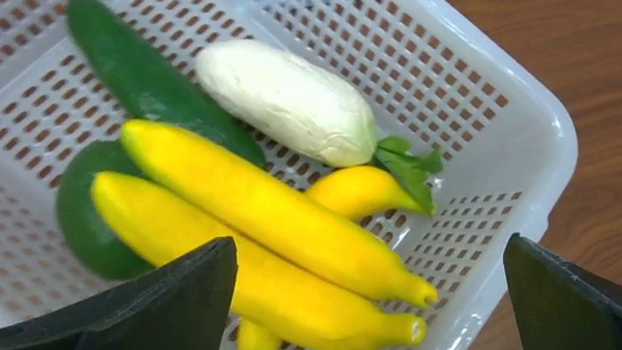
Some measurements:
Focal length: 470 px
* **end effector lateral offset to the dark cucumber at [138, 79]:** 5.5 inches left
* **the white basket at [525, 137] sideways correction:** 3.5 inches right
* **the lime at [85, 227] depth from viewpoint:** 9.6 inches
* **fingers to the white basket at [525, 137] forward along the gripper's axis:** 4.5 inches
* **the dark cucumber at [138, 79] forward distance from tips along the tool axis:** 5.9 inches
* **the lime at [85, 227] left-right offset from the fingertips:** 5.9 inches left
